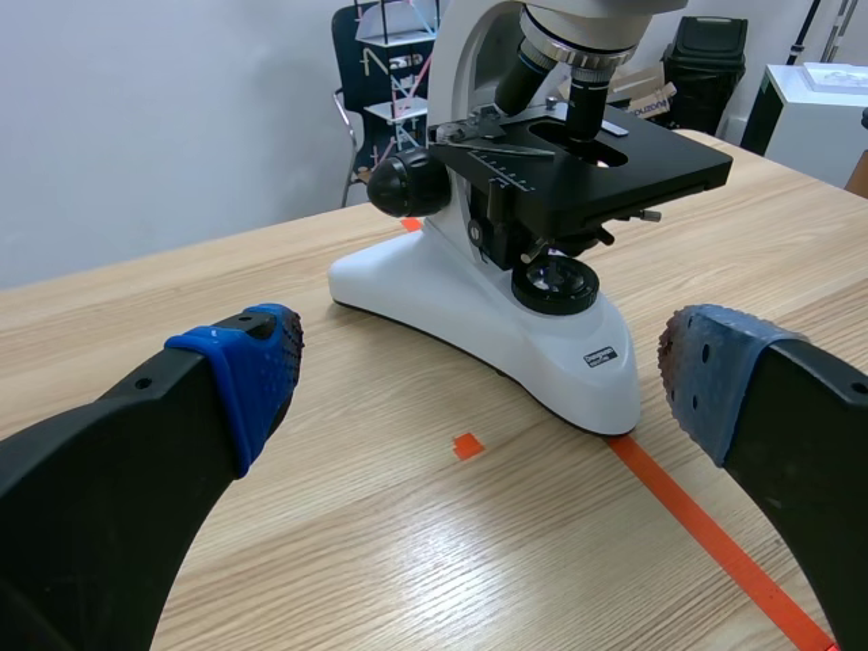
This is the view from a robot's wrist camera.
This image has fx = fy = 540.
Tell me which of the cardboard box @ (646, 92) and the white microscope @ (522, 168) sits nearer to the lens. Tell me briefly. That would be the white microscope.
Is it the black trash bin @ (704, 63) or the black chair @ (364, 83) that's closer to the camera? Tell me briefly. The black chair is closest.
